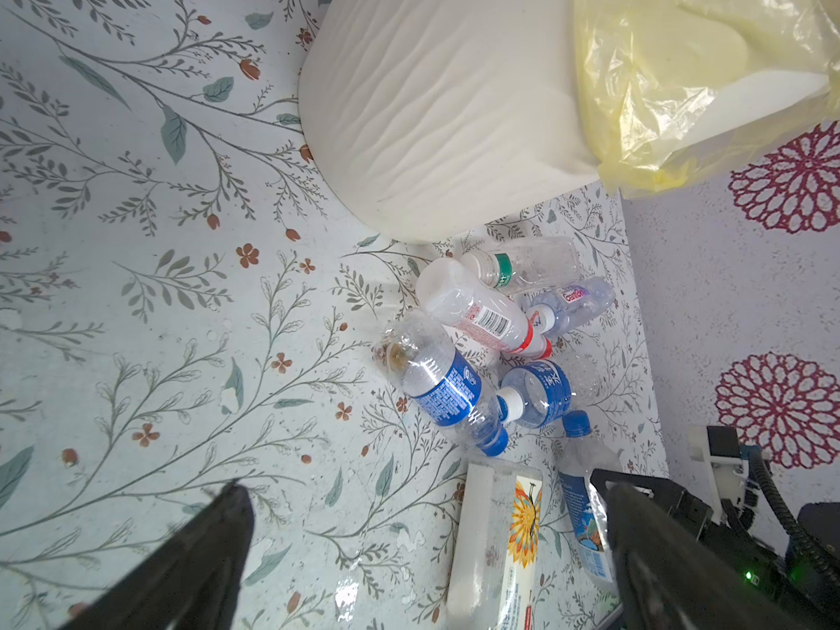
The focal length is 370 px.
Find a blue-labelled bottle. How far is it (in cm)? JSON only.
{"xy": [423, 366], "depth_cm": 30.9}
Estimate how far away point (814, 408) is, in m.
0.58
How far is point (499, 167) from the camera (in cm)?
24.2
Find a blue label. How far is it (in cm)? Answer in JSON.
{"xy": [452, 398], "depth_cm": 31.4}
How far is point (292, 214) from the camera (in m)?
0.31
